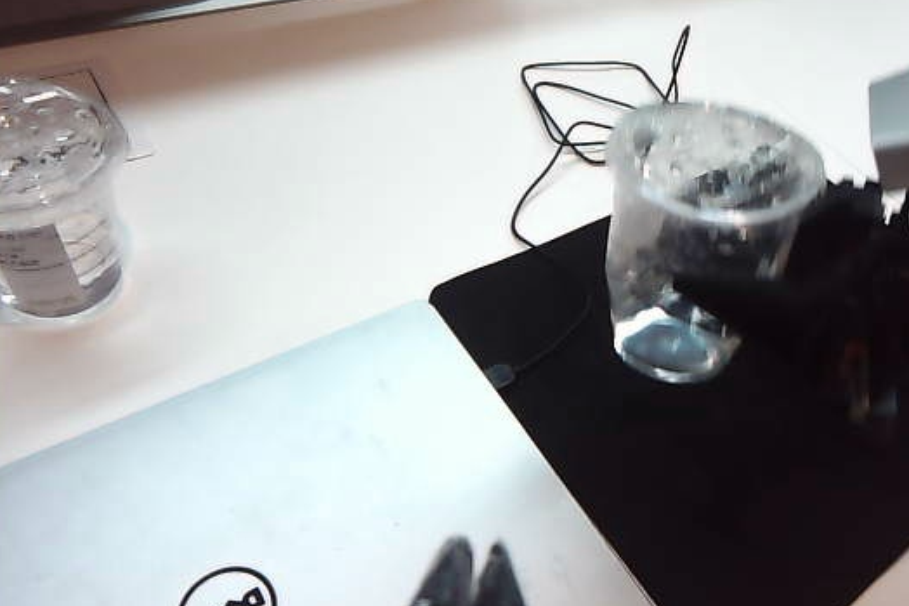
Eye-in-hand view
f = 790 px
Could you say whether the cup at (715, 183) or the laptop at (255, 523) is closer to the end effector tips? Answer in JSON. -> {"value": "cup"}
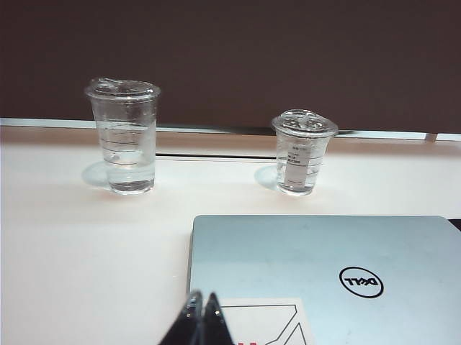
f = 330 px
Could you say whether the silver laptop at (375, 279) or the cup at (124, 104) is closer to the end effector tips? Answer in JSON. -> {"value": "silver laptop"}
